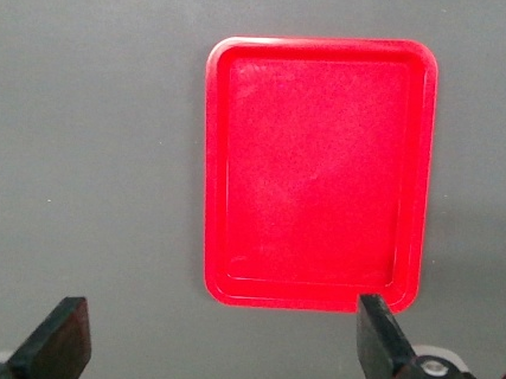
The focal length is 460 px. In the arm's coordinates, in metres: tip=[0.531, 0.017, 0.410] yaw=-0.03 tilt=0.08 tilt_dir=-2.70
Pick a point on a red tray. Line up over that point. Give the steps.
Red tray: at (321, 172)
Spot straight below the gripper: (270, 159)
Offset right in the picture ≈ 0.064 m
Offset up in the picture ≈ -0.016 m
Picture right, in the arm's axes = (cos(yaw), sin(yaw)) = (cos(-0.03), sin(-0.03)) = (1.000, -0.030)
Picture up, in the arm's axes = (-sin(yaw), cos(yaw)) = (0.030, 1.000)
Move = offset right × picture right + offset up × picture up = 0.064 × (1.000, -0.030) + (-0.016) × (0.030, 1.000) = (0.064, -0.018) m
Target = tip + move = (0.531, 0.017) + (0.064, -0.018) = (0.595, -0.001) m
Length of the move = √(0.064² + (-0.018)²) = 0.066 m
Lined up already (within 0.02 m)? 0.066 ≥ 0.02, so no
